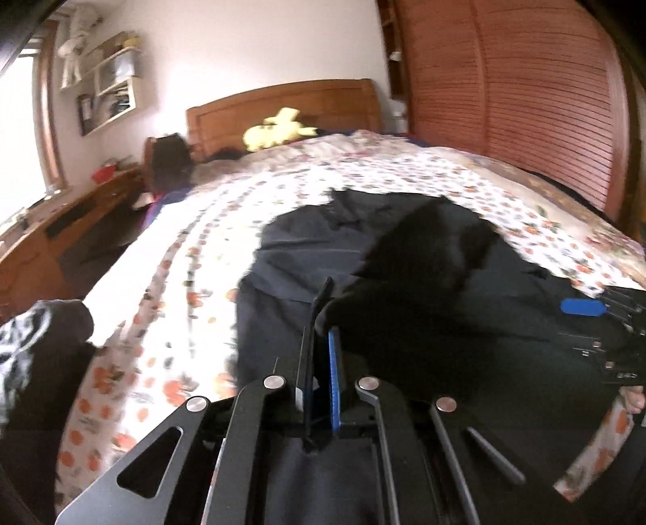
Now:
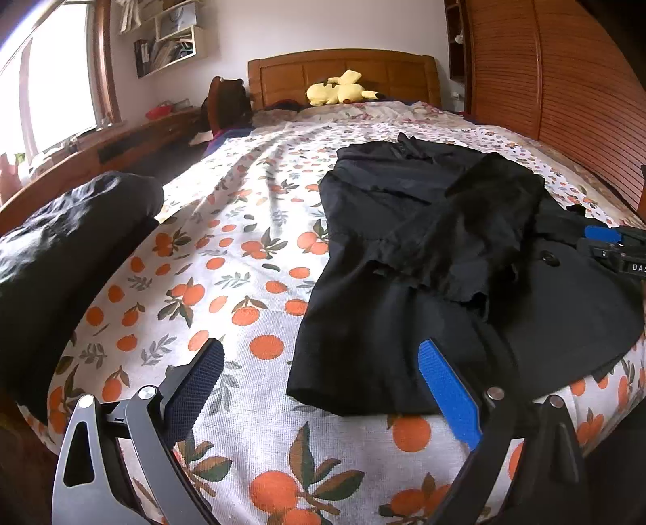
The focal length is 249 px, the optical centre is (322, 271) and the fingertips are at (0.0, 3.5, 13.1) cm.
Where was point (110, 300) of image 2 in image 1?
[74, 443]
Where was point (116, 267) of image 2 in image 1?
[68, 409]
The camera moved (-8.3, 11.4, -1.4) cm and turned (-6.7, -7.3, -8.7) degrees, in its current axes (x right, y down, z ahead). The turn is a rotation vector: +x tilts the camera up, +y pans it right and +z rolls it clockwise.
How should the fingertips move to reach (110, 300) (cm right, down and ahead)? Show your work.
Match in image 1: (74, 443)
Lens distortion: too large to triangulate
Estimated depth ~ 19.3 cm
Right of the camera ~ -22.7 cm
Down from the camera ~ 3.1 cm
From the fingertips = (right, down, depth) - fingertips = (-22.7, 3.1, 19.3) - (0.0, 3.5, 13.1) = (-22.7, -0.4, 6.2) cm
Between the fingers? no
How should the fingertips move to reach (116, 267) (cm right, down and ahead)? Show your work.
Match in image 1: (68, 409)
Lens distortion: too large to triangulate
Estimated depth ~ 22.4 cm
Right of the camera ~ -24.7 cm
Down from the camera ~ -0.5 cm
From the fingertips = (right, down, depth) - fingertips = (-24.7, -0.5, 22.4) - (0.0, 3.5, 13.1) = (-24.7, -4.0, 9.3) cm
Between the fingers? no
